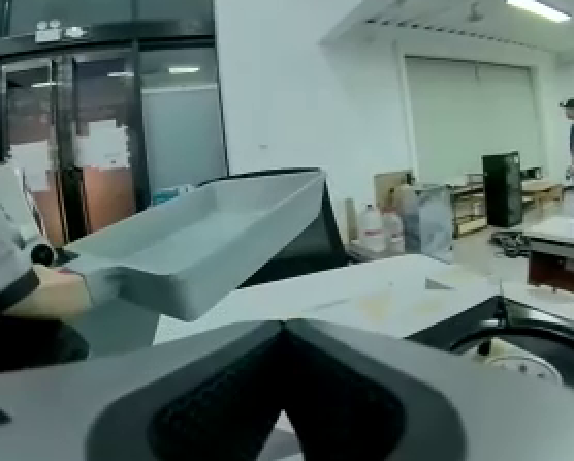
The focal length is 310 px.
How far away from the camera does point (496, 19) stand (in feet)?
10.047

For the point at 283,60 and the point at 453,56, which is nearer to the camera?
the point at 283,60

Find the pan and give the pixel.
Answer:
[195, 232]

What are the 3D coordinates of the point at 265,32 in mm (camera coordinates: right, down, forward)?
(-240, -2149, 2951)

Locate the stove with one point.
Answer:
(558, 352)

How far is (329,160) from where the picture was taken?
347.6 centimetres

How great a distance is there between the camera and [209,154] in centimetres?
327.0

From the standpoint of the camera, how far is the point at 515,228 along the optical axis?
373.3 cm

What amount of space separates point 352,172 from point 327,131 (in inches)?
22.64

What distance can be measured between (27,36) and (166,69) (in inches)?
63.19

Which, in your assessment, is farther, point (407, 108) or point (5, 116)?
point (407, 108)

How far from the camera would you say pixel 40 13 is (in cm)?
235.4

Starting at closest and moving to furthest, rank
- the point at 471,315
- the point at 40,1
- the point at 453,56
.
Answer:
the point at 471,315 → the point at 40,1 → the point at 453,56

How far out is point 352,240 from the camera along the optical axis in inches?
145.73

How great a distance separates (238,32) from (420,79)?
2.470 metres

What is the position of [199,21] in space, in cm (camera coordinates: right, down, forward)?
(-97.9, -224.8, 284.6)

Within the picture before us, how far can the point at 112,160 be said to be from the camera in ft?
9.643

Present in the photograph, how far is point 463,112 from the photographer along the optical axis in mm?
3958

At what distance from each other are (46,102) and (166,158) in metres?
1.450
